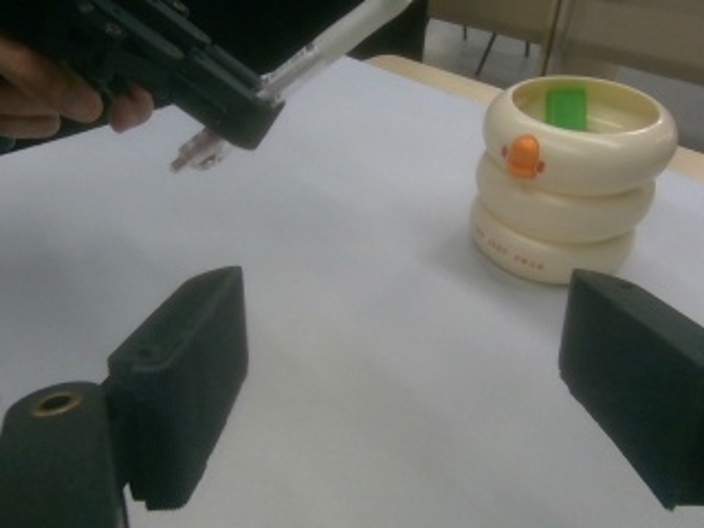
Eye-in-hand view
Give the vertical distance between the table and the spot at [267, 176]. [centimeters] Roughly 0.0 centimetres
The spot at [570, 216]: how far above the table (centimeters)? Roughly 5.6 centimetres
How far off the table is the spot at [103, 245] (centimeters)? Roughly 0.0 centimetres
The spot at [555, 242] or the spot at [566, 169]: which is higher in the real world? The spot at [566, 169]
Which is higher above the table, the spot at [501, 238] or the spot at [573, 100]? The spot at [573, 100]
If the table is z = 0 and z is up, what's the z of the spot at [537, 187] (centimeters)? Roughly 6.8 centimetres
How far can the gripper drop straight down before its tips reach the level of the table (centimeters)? Roughly 13.0 centimetres
